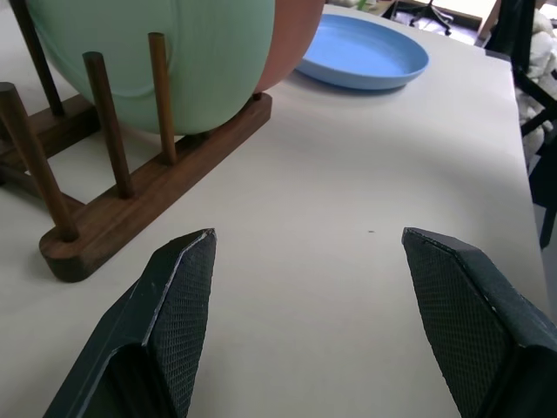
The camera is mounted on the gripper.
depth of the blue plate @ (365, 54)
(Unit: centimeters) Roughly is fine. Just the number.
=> 45
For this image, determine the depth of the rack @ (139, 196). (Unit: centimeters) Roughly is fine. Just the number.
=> 19
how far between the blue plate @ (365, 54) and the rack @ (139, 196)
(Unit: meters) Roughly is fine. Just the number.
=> 0.38
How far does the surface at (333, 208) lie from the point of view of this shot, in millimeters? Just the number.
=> 228
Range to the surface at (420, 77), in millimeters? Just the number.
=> 419
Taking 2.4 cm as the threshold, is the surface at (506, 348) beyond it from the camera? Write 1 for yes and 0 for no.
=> 1
